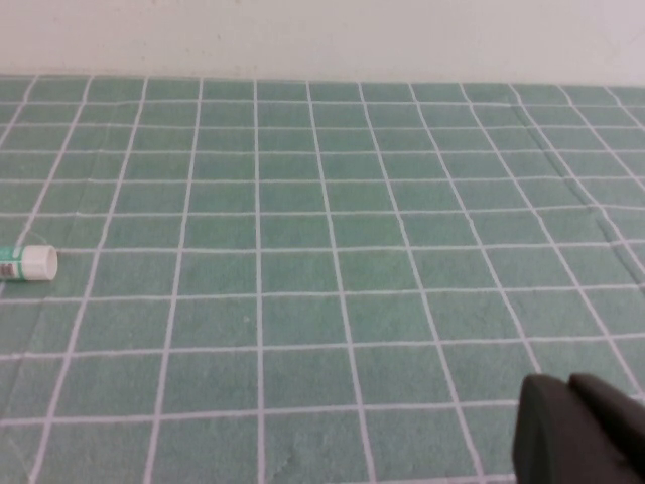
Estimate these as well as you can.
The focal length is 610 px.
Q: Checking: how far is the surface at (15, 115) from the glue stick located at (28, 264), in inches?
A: 7.1
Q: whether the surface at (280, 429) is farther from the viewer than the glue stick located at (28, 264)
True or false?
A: False.
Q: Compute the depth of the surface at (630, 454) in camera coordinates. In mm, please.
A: 85
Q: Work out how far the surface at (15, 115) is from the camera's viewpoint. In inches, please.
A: 17.8
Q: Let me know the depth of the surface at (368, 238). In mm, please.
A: 374
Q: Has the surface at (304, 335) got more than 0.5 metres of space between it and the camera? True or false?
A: False.
